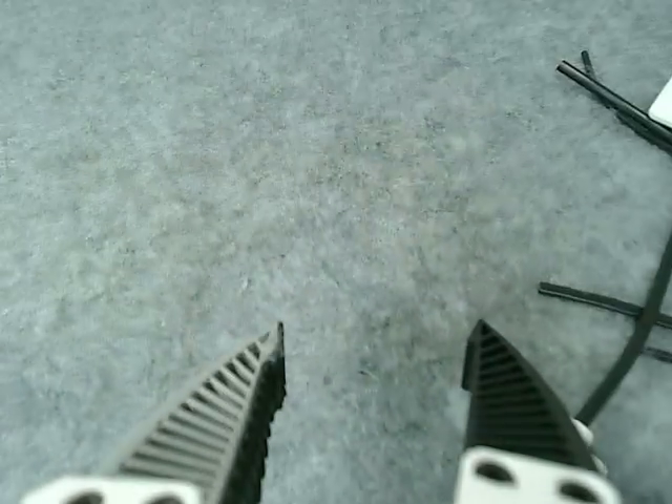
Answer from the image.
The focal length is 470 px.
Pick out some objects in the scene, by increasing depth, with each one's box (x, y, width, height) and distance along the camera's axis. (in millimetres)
white plastic object: [454, 446, 168, 58]; 76 mm
black cable: [575, 234, 97, 191]; 187 mm
black cable: [538, 282, 134, 48]; 192 mm
white plastic object: [649, 78, 23, 50]; 215 mm
black cable: [556, 60, 116, 90]; 225 mm

